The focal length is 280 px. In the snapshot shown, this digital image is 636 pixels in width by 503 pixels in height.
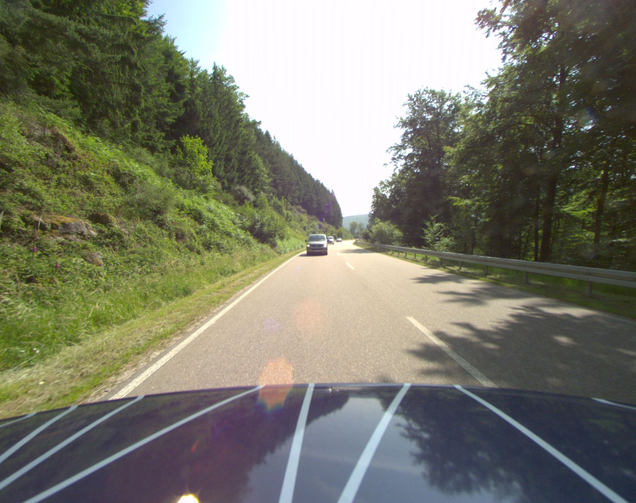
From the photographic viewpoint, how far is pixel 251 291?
365 inches

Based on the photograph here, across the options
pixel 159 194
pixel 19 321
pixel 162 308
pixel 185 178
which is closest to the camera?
pixel 19 321

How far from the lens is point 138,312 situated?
280 inches

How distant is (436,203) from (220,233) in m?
38.3

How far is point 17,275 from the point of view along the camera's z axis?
21.1 feet

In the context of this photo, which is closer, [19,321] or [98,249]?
[19,321]

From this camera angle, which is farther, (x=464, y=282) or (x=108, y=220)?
(x=108, y=220)

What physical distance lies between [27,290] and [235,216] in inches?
923

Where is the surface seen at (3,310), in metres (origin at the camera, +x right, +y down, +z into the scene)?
(-5.17, 0.97, 4.58)

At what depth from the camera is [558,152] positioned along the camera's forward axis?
19476mm

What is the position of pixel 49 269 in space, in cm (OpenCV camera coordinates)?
(-711, 46, 737)

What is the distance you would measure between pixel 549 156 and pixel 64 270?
90.9 ft

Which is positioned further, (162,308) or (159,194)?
(159,194)

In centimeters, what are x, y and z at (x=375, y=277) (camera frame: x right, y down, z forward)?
(228, 104, 1146)

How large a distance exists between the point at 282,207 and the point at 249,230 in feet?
134

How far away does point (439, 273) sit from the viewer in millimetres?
12807

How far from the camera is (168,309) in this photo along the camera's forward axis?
772 centimetres

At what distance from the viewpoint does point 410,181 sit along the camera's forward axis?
53.3 meters

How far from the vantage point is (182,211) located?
67.1 feet

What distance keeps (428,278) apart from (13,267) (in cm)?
1255

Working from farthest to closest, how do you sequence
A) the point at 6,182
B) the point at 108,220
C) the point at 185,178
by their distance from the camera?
the point at 185,178
the point at 108,220
the point at 6,182

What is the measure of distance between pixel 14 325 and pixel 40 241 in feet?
17.9

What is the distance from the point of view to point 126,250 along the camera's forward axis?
11.0 meters
